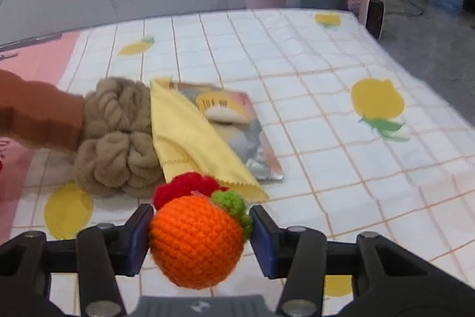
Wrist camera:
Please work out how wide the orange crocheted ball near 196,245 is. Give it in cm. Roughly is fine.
About 4 centimeters.

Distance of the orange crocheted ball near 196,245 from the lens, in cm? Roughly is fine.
About 10 centimeters.

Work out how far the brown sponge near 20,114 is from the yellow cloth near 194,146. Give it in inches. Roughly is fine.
About 6 inches.

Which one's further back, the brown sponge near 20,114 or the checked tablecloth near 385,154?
The checked tablecloth.

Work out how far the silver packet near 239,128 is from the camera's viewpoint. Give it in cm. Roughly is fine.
About 29 centimeters.

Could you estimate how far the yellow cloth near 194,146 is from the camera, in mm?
About 259 millimeters.

